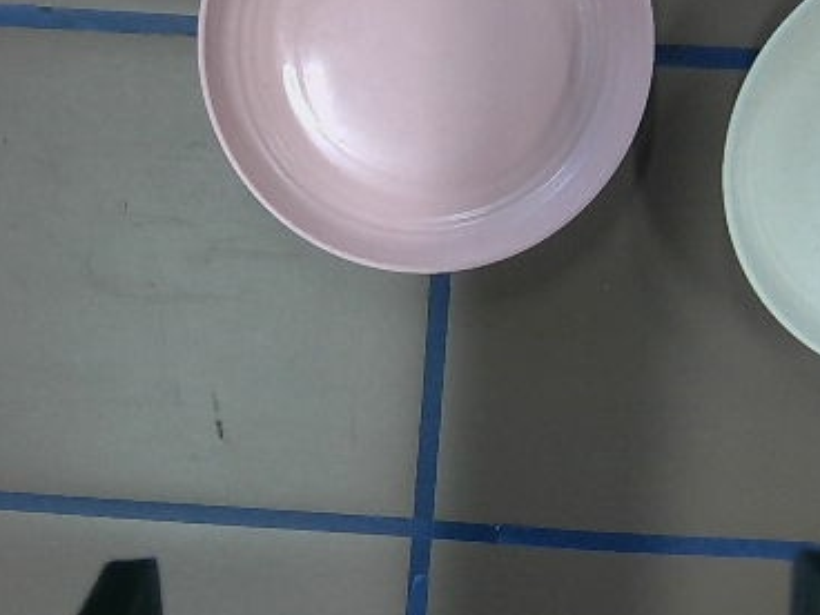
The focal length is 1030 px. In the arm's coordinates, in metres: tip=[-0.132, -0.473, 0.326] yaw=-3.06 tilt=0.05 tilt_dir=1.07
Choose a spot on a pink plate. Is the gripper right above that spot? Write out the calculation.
Pink plate: at (431, 34)
Where the gripper would land: (435, 221)
Error right in the image ~ -0.002 m
Error up in the image ~ 0.087 m
Image right, in the arm's axes = (cos(yaw), sin(yaw)) = (cos(-3.06), sin(-3.06)) = (-0.997, -0.082)
Image up, in the arm's axes = (-sin(yaw), cos(yaw)) = (0.082, -0.997)
Move = error right * image right + error up * image up = -0.002 * (-0.997, -0.082) + 0.087 * (0.082, -0.997) = (0.009, -0.087) m
Target = tip + move = (-0.132, -0.473) + (0.009, -0.087) = (-0.123, -0.560) m
Distance to move = sqrt(0.009**2 + (-0.087)**2) = 0.087 m
Lined up (within 0.02 m)? 0.087 >= 0.02, so no
